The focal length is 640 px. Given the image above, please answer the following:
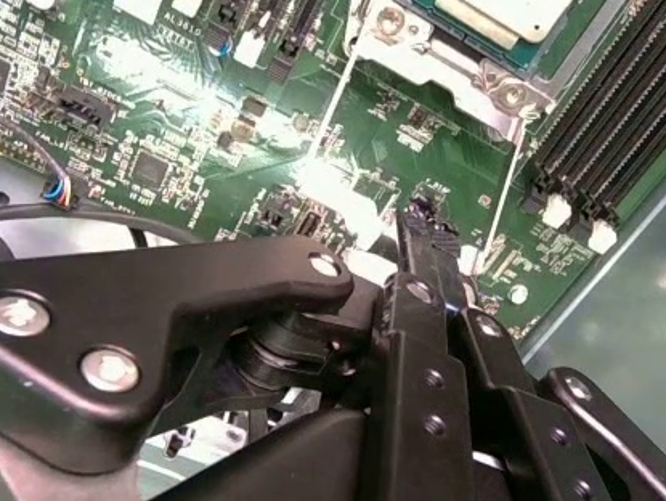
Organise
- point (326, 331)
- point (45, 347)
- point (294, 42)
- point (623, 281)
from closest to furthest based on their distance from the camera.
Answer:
point (45, 347) → point (326, 331) → point (294, 42) → point (623, 281)

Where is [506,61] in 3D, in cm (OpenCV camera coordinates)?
(5.6, -6.1, 20.4)

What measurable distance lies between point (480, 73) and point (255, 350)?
137 millimetres

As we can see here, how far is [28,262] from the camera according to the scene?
0.080 meters

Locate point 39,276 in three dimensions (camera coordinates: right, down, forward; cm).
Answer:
(-3.5, 0.3, 7.9)

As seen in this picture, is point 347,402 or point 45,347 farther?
point 347,402

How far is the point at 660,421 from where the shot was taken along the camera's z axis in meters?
0.177

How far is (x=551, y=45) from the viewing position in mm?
204

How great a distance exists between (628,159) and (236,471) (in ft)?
0.649

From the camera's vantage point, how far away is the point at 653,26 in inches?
7.82

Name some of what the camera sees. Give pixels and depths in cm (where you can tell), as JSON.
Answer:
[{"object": "thin wire levers", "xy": [336, 98]}, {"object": "cpu cover", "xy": [402, 47], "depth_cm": 20.1}]

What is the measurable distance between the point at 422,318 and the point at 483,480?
0.034 metres

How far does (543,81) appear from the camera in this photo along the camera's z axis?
0.684 ft

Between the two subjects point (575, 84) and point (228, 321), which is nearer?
point (228, 321)

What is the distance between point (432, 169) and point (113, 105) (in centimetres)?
11.2

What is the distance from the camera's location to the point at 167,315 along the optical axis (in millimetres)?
84

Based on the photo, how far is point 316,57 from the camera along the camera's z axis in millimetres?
211

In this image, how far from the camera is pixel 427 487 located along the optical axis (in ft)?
0.231
